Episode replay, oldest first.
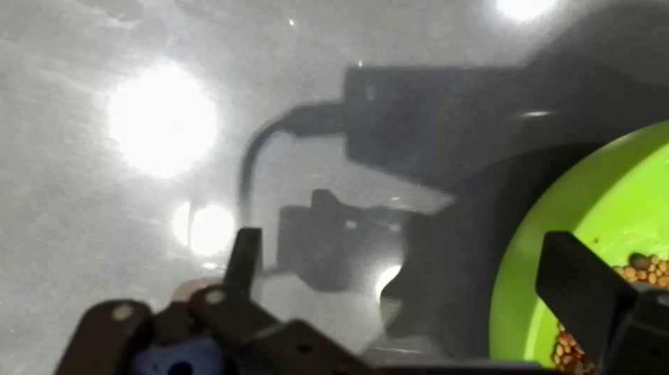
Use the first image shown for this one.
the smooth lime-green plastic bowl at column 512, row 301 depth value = 22 centimetres
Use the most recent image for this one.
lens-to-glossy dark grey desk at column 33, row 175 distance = 25 centimetres
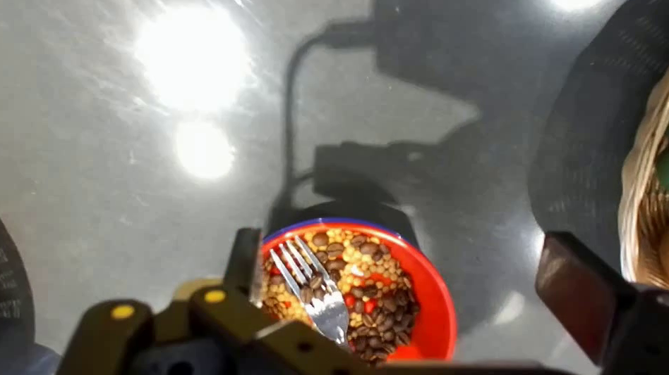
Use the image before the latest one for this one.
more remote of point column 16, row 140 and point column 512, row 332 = point column 16, row 140
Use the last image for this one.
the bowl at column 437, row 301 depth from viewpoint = 31 centimetres
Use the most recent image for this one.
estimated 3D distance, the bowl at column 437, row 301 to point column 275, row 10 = 20 centimetres
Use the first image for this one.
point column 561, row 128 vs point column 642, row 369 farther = point column 561, row 128
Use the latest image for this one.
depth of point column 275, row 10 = 30 centimetres
